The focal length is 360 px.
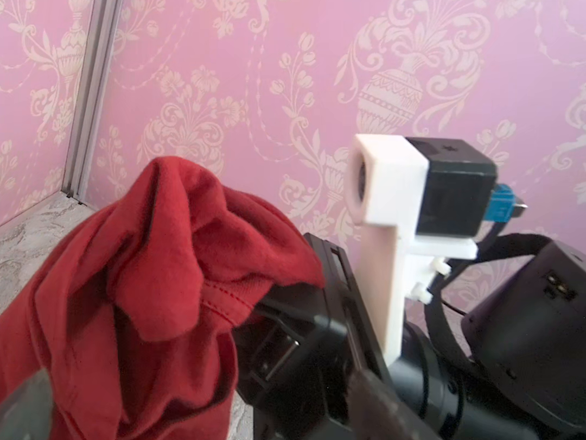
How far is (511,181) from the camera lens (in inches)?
24.28

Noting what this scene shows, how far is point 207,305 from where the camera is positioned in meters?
0.147

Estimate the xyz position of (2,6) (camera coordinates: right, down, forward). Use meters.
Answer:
(-0.356, -0.247, 0.361)

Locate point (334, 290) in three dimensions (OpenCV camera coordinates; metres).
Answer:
(0.017, 0.031, 0.193)

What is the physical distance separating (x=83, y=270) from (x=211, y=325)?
54 mm

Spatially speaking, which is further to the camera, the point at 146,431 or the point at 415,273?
the point at 415,273

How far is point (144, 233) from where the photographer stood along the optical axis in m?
0.130

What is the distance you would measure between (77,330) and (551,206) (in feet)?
2.184

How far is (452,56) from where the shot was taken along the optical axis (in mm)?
550

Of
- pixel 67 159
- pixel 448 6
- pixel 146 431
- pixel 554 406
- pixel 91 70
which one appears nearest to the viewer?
pixel 146 431

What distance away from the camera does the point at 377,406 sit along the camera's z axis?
0.307 feet

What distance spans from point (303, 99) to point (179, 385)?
1.712 ft

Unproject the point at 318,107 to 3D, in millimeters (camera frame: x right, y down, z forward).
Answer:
(36, -169, 597)

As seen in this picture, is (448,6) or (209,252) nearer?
(209,252)

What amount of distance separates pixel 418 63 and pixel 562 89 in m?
0.171

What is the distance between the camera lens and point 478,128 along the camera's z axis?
59.0 cm

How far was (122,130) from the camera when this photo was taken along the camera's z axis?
2.132ft

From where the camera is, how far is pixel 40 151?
1.838 feet

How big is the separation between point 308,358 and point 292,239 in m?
0.050

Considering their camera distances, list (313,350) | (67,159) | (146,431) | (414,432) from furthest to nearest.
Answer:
(67,159) → (313,350) → (146,431) → (414,432)

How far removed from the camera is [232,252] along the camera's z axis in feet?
0.499

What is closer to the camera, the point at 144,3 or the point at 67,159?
the point at 144,3

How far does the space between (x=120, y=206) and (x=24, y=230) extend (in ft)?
1.894
